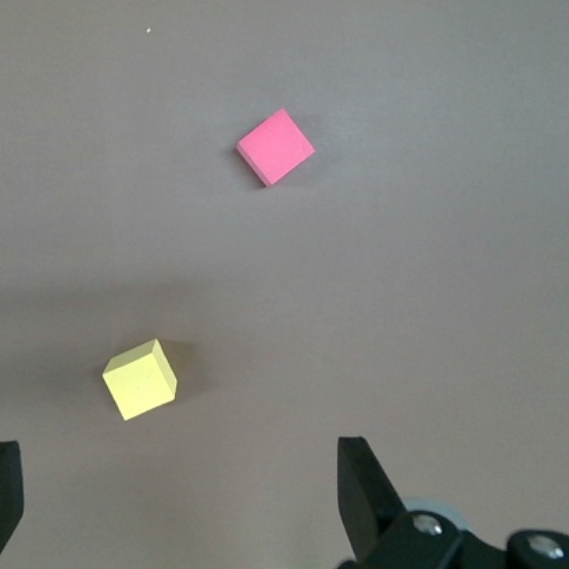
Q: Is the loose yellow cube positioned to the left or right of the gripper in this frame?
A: Left.
